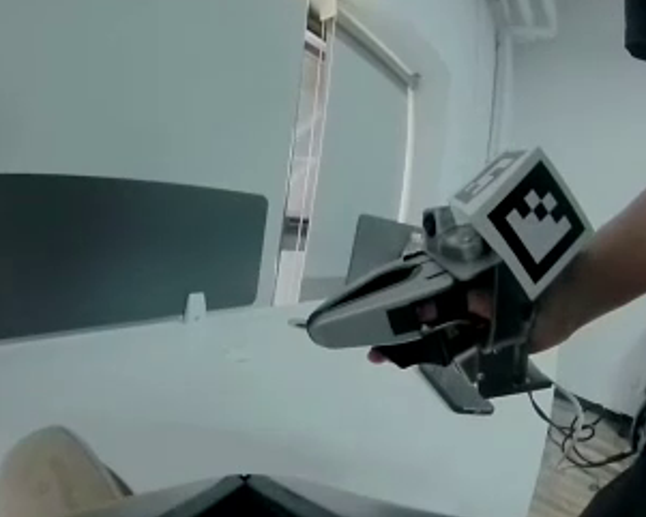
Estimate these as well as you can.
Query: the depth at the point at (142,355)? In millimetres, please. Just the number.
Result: 407
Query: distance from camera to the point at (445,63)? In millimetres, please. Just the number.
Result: 1517
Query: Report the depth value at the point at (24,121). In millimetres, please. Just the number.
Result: 431
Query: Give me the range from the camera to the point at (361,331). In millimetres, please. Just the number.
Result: 217
